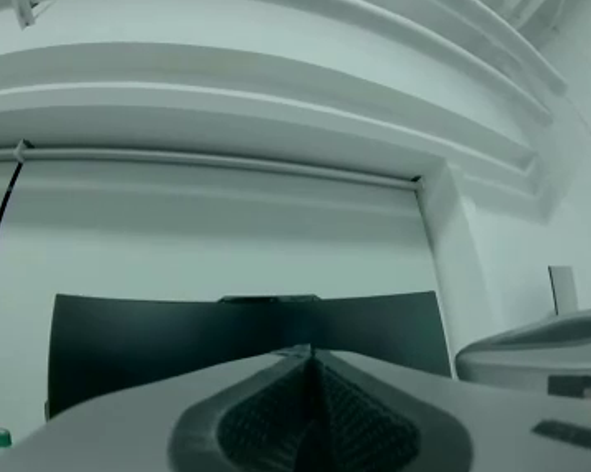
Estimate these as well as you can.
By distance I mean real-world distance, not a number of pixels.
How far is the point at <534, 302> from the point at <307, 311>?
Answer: ~123.9cm
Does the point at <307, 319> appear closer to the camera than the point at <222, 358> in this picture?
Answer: No
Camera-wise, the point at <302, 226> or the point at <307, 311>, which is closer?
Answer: The point at <307, 311>
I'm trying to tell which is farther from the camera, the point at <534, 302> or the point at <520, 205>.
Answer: The point at <520, 205>
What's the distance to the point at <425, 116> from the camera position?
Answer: ~98.8cm
